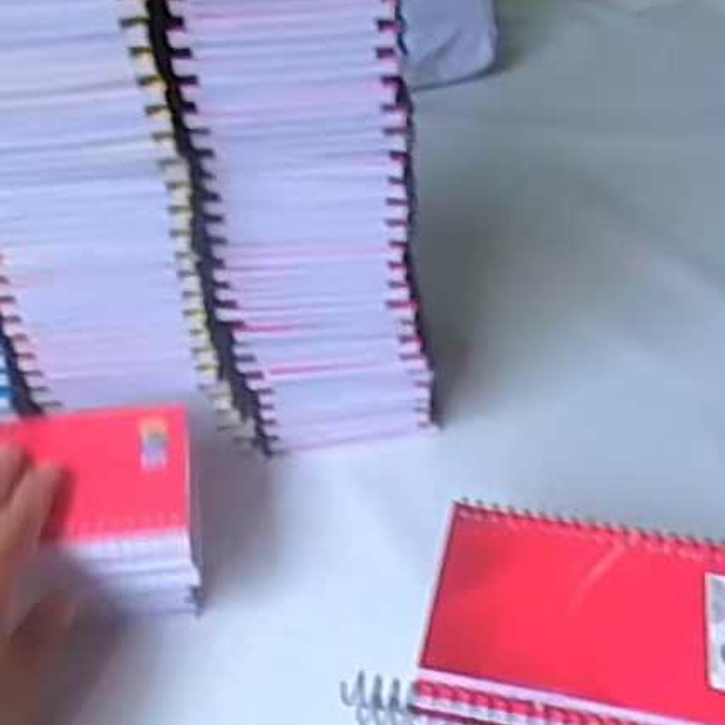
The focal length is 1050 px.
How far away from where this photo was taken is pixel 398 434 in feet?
1.853

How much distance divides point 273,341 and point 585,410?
0.622 feet

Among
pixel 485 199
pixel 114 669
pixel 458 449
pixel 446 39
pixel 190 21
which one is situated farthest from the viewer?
pixel 446 39

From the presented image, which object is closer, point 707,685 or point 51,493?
point 707,685

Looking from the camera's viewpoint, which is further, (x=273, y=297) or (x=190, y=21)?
(x=273, y=297)

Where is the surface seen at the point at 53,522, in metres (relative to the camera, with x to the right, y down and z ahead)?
(-0.129, 0.067, 0.431)

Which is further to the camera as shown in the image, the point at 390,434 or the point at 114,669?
the point at 390,434

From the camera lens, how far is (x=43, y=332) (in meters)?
0.473

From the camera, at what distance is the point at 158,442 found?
18.65 inches

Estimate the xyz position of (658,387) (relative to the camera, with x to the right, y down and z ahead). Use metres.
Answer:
(0.166, 0.014, 0.596)

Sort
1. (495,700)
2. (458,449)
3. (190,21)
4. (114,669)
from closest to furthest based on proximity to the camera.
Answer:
(495,700) < (190,21) < (114,669) < (458,449)

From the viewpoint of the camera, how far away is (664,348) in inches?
24.33

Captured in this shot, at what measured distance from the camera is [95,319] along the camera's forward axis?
0.472 meters

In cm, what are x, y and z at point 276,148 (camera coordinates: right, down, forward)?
(-3.6, -9.0, 44.1)

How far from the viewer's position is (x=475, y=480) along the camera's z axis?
541 millimetres

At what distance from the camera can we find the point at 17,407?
490mm

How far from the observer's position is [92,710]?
438 millimetres

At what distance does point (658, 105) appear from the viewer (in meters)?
0.891

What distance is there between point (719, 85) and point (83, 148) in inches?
26.75

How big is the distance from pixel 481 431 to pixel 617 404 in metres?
0.080

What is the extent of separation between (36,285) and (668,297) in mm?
384

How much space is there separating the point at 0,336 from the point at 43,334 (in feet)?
0.061

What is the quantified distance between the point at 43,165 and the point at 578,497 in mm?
304
